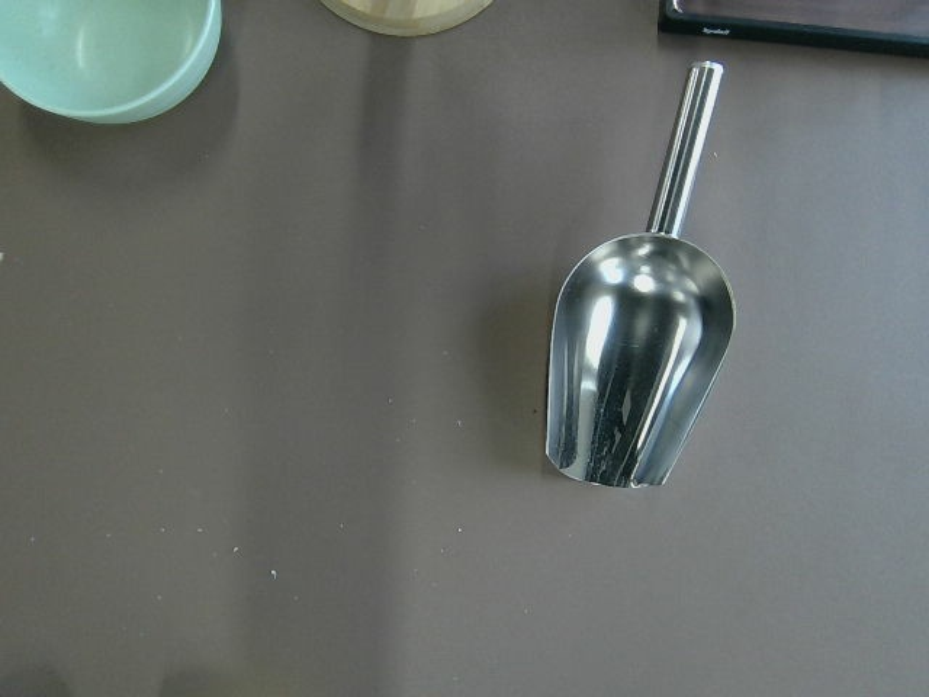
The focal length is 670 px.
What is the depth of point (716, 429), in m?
0.40
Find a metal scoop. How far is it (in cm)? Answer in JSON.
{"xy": [646, 308], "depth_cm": 37.6}
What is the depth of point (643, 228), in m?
0.41
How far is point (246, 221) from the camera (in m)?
0.41
